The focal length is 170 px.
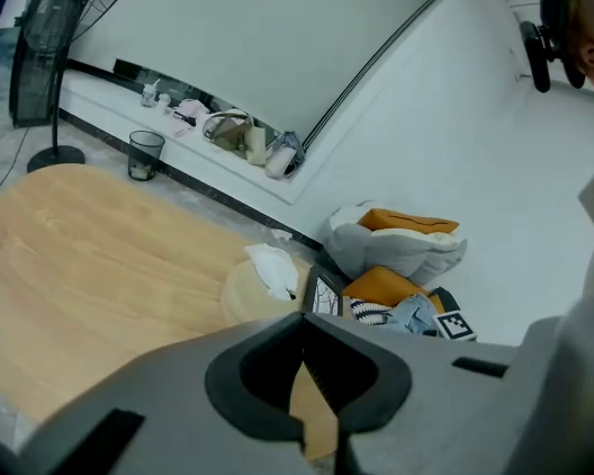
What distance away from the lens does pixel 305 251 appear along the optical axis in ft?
4.679

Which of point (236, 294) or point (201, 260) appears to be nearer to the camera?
point (236, 294)

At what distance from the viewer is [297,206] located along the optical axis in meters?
1.247

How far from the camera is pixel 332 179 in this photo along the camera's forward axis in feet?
3.672

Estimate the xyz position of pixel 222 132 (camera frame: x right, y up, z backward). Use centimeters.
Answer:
(-45.9, 64.2, -88.9)

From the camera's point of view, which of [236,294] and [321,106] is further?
[321,106]

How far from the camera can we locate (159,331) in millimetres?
207

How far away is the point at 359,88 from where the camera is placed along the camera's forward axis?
2.599ft

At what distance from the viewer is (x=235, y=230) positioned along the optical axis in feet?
3.663

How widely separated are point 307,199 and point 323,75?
2.903 ft

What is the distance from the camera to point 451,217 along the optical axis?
3.377ft

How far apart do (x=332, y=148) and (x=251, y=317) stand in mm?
1050

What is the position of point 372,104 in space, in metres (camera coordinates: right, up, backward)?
(0.455, 0.798, -0.806)

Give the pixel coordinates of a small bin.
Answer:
[145, 153]

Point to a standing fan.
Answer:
[50, 26]

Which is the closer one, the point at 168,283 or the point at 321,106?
the point at 168,283

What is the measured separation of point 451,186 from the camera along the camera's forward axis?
1108mm

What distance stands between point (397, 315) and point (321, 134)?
1.143m

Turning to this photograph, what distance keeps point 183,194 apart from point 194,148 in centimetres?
31.7
